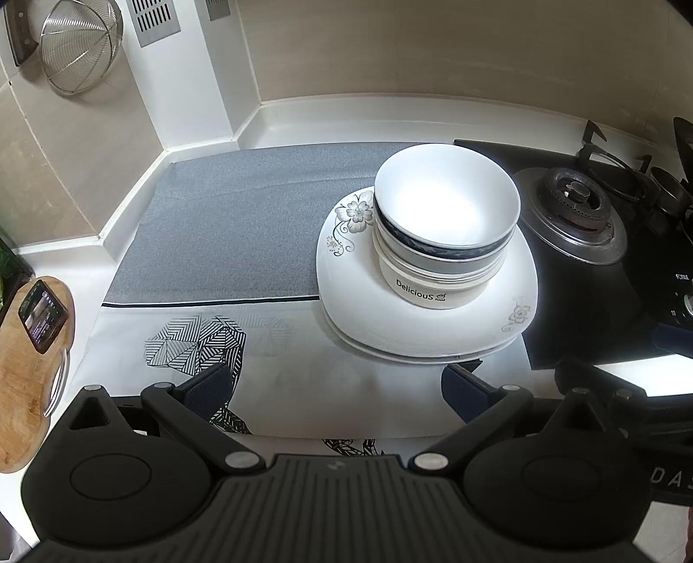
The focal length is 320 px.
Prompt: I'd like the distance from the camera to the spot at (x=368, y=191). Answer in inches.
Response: The spot at (x=368, y=191) sits about 14.2 in away.

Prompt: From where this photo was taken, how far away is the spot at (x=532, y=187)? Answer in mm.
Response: Looks like 426 mm.

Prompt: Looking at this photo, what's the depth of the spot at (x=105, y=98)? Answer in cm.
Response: Depth: 31.9 cm.

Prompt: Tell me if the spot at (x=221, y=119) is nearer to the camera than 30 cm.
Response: no

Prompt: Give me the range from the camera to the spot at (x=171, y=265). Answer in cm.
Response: Roughly 38.7 cm.

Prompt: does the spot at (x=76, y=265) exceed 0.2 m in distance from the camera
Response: yes

